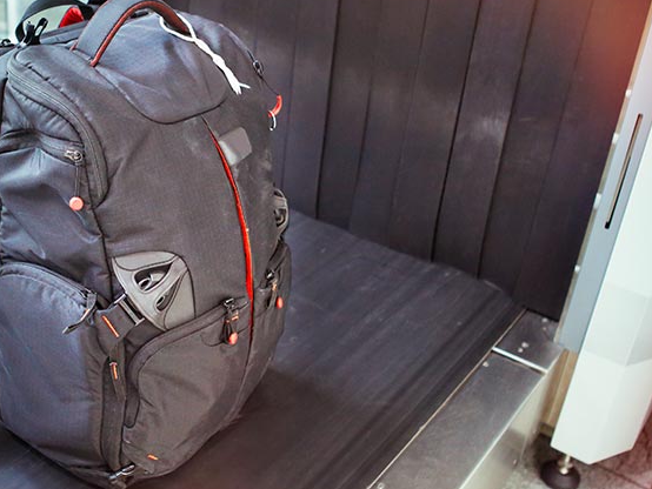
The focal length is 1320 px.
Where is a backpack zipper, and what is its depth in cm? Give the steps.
Position in the image: (244, 233)
Endpoints: (208, 125), (253, 336)
Size in pixels = √((253 - 208)² + (336 - 125)²) = 216 px
Physical size ≈ 18.7 cm
Distance from the camera = focal length × physical size / size in pixels = 1320 × 18.7 / 216 = 114.3 cm
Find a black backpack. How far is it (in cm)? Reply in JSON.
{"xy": [79, 243], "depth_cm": 106.7}
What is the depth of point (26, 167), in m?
1.07
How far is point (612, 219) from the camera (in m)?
1.28
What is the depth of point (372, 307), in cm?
144.6
